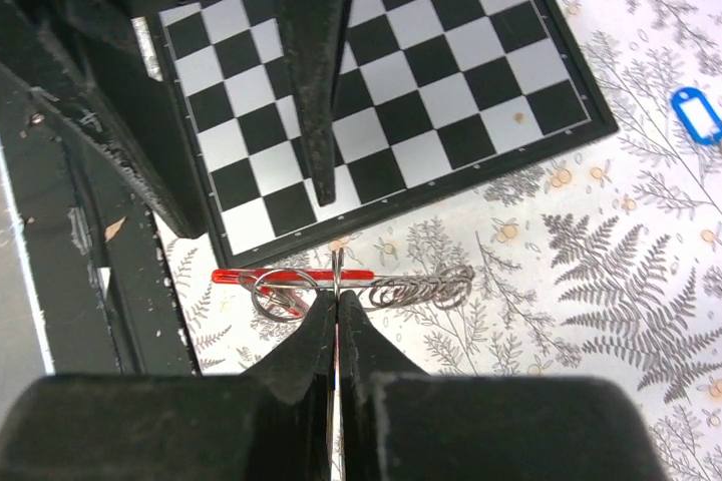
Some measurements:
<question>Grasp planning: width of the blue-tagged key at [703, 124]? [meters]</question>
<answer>0.024 m</answer>
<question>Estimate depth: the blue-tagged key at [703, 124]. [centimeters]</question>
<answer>32.1 cm</answer>
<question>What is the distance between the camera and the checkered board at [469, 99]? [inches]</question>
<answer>13.0 in</answer>
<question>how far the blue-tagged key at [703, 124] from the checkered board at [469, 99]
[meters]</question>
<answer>0.175 m</answer>
